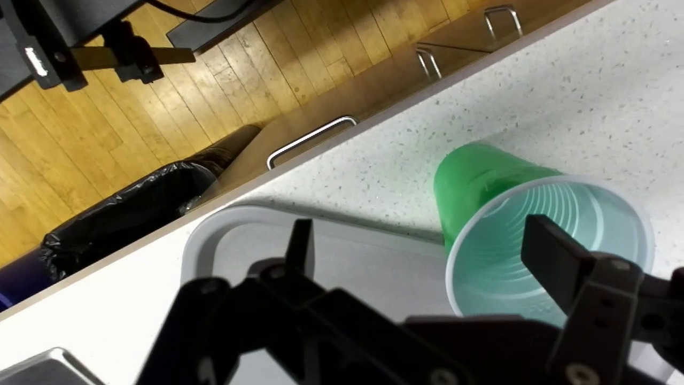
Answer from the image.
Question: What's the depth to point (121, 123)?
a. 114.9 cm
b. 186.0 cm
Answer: a

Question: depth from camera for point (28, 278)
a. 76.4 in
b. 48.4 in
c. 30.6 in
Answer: c

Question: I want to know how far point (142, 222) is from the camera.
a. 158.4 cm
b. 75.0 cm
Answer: b

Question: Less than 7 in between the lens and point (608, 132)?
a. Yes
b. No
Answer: b

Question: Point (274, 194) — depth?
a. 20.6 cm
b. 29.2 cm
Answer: b

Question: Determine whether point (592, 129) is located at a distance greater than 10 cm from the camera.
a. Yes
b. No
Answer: a

